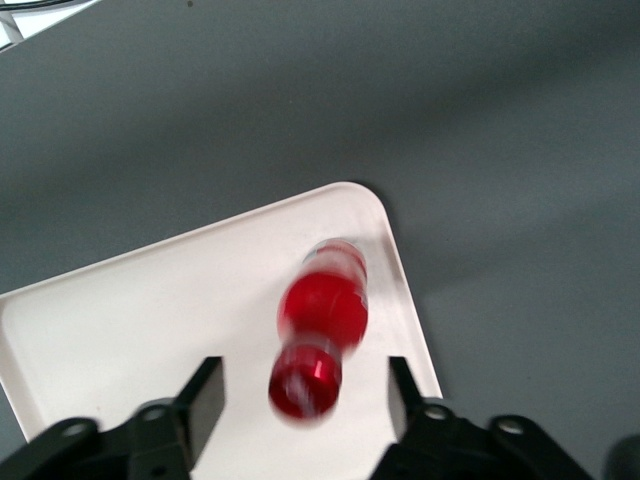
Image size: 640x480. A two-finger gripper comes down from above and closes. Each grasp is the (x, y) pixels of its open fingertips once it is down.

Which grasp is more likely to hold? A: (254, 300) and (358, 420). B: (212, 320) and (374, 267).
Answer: A

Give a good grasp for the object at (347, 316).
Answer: [[258, 326], [370, 348]]

